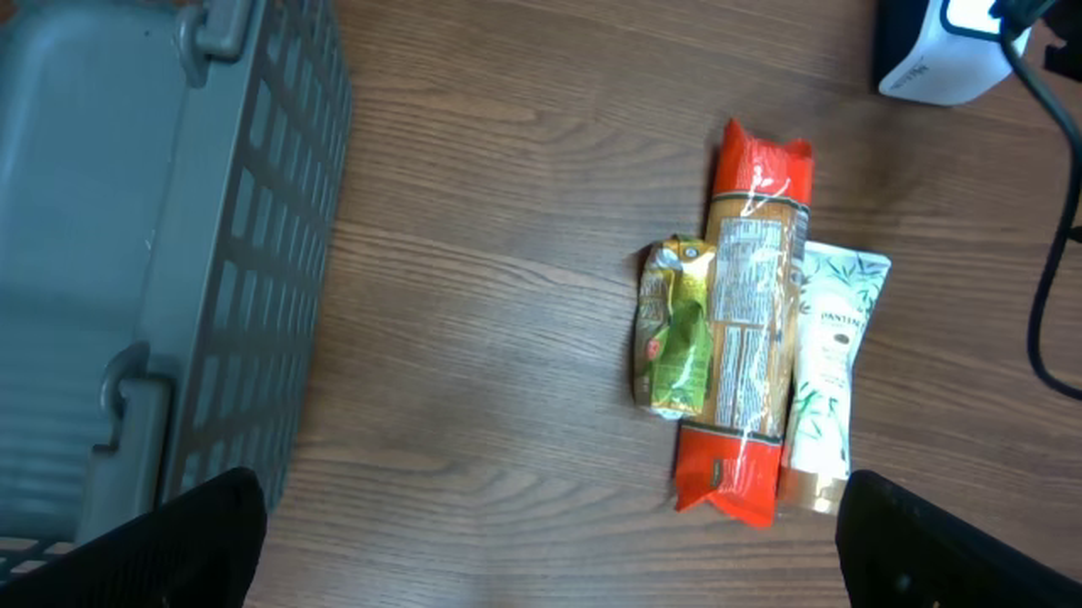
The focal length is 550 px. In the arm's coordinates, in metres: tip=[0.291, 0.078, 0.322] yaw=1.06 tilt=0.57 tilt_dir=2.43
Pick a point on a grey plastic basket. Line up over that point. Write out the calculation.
Grey plastic basket: at (178, 233)
Going straight down, the gripper lands at: (488, 394)
Error right in the picture: about -0.110 m
Error up in the picture: about 0.065 m
Picture right, in the arm's axes = (cos(yaw), sin(yaw)) = (cos(1.06), sin(1.06)) = (0.489, 0.872)
Picture up, in the arm's axes = (-sin(yaw), cos(yaw)) = (-0.872, 0.489)
Move = error right * picture right + error up * picture up = -0.110 * (0.489, 0.872) + 0.065 * (-0.872, 0.489) = (-0.110, -0.064) m
Goal = tip + move = (0.291, 0.078) + (-0.110, -0.064) = (0.181, 0.014) m
Length of the move = sqrt((-0.110)^2 + (-0.064)^2) = 0.127 m
Lined up to begin with (within 0.02 m)? 0.127 >= 0.02, so no
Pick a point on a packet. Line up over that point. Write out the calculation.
Packet: at (673, 340)
Going straight down, the gripper lands at: (488, 394)
Error right in the picture: about 0.128 m
Error up in the picture: about 0.041 m
Picture right, in the arm's axes = (cos(yaw), sin(yaw)) = (cos(1.06), sin(1.06)) = (0.489, 0.872)
Picture up, in the arm's axes = (-sin(yaw), cos(yaw)) = (-0.872, 0.489)
Move = error right * picture right + error up * picture up = 0.128 * (0.489, 0.872) + 0.041 * (-0.872, 0.489) = (0.027, 0.132) m
Goal = tip + move = (0.291, 0.078) + (0.027, 0.132) = (0.318, 0.210) m
Length of the move = sqrt(0.027^2 + 0.132^2) = 0.135 m
Lined up to begin with (within 0.02 m)? 0.135 >= 0.02, so no
